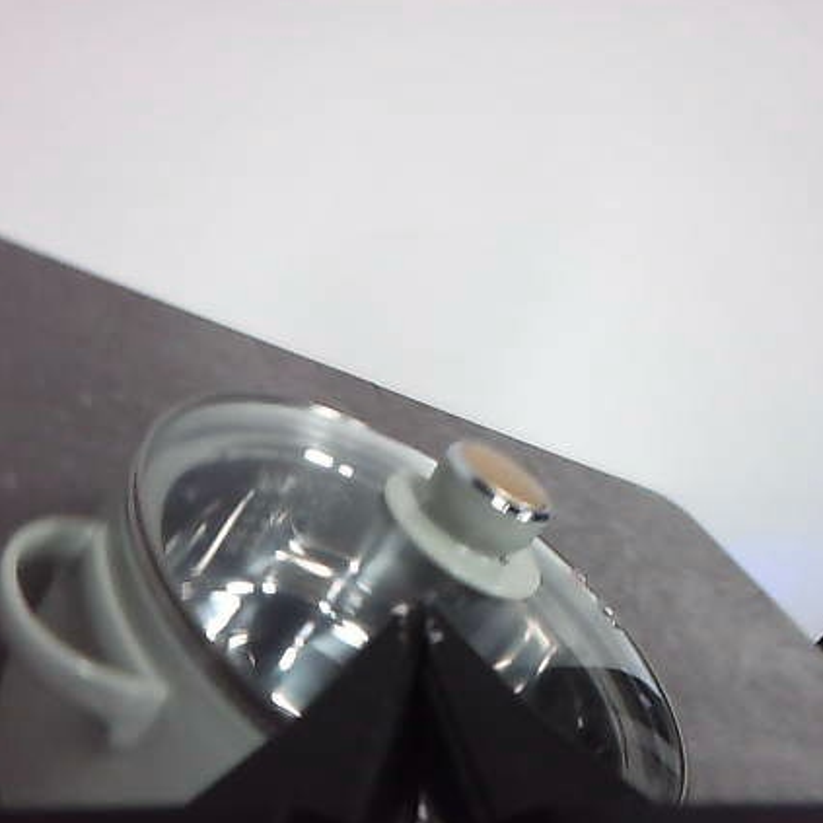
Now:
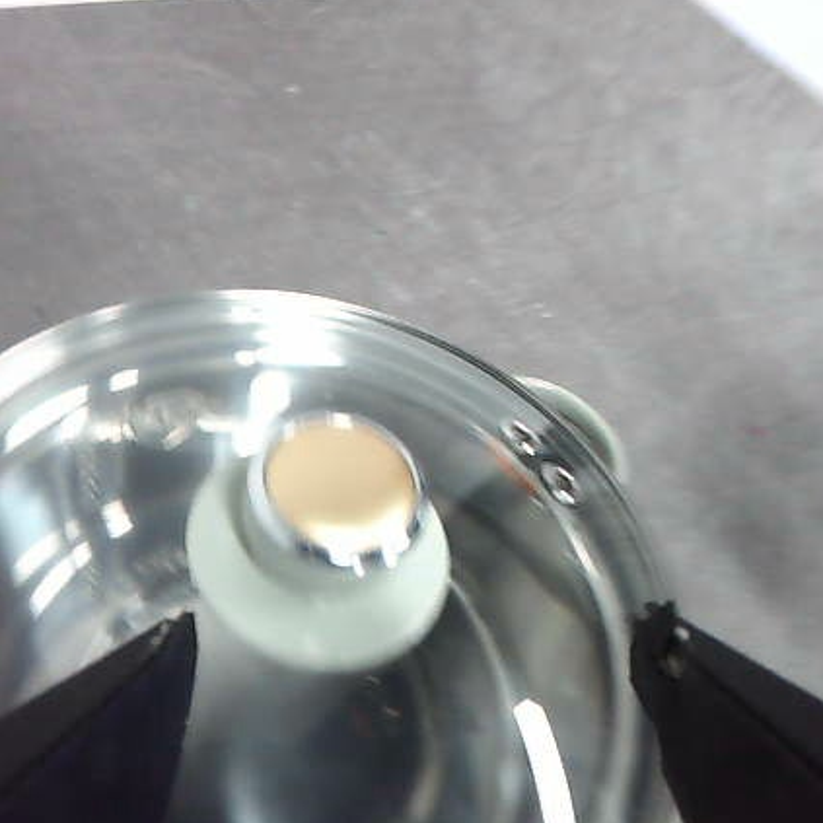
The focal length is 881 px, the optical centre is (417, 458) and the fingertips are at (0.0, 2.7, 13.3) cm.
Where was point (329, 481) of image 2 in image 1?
[498, 470]
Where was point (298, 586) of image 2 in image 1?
[455, 534]
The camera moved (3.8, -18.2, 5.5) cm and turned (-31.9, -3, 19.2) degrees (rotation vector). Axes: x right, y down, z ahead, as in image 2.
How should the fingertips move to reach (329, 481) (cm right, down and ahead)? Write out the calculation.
Same point in image 1: (498, 470)
Lens distortion: small
Corrected for the turn = (498, 470) rotated by (31.9, 3, -19.2) degrees = (469, -109)
Shift in y = -109 - 481 = -590 px
Pixels from centre = -109 - 458 = -567 px
Depth = (focal length * move down - pixels from centre * move ahead) / shift = (881 * (-18.2) - (-567) * 5.5) / (-590) = (-16034.2 - (-3118.5)) / (-590) = -12915.7 / (-590) = 21.9 cm
Right of the camera = (x - centre x) * depth / focal length = (329 - 417) * 21.9 / 881 = -2.2 cm
Down from the camera = (y - centre y) * depth / focal length = (481 - 458) * 21.9 / 881 = 0.6 cm
Offset = (right, down, depth) - fingertips = (-2.2, 0.6, 21.9) - (0.0, 2.7, 13.3) = (-2.2, -2.1, 8.6) cm
If I closed now, would that point be between the fingertips? no
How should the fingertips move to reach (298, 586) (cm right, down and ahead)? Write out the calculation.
Same point in image 1: (455, 534)
Lens distortion: small
Corrected for the turn = (455, 534) rotated by (31.9, 3, -19.2) degrees = (444, -10)
Shift in y = -10 - 586 = -596 px
Pixels from centre = -10 - 458 = -468 px
Depth = (focal length * move down - pixels from centre * move ahead) / shift = (881 * (-18.2) - (-468) * 5.5) / (-596) = (-16034.2 - (-2574)) / (-596) = -13460.2 / (-596) = 22.6 cm
Right of the camera = (x - centre x) * depth / focal length = (298 - 417) * 22.6 / 881 = -3.1 cm
Down from the camera = (y - centre y) * depth / focal length = (586 - 458) * 22.6 / 881 = 3.3 cm
Offset = (right, down, depth) - fingertips = (-3.1, 3.3, 22.6) - (0.0, 2.7, 13.3) = (-3.1, 0.6, 9.3) cm
If I closed now, would that point be between the fingertips? no
